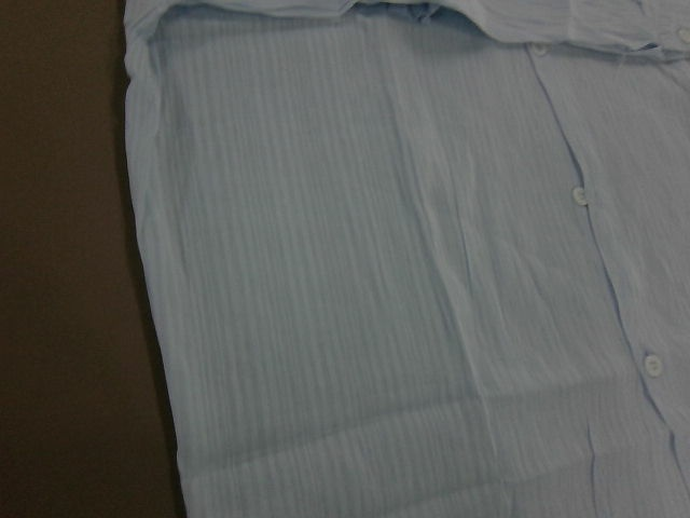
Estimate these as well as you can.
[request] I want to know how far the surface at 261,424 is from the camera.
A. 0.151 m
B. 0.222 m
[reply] B
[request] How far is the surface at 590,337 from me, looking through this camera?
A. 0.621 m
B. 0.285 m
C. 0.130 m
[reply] B
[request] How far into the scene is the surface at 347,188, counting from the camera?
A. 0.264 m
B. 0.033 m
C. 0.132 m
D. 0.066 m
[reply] A
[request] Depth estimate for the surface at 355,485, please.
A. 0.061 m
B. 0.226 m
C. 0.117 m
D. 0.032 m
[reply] B
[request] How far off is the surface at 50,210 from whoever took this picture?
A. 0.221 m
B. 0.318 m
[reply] A
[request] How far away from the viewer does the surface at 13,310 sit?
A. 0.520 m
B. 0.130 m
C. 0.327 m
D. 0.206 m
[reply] D
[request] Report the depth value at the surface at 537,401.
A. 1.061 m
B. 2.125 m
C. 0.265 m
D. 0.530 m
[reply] C
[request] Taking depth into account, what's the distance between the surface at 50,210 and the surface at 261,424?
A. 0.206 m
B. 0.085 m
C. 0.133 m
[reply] C
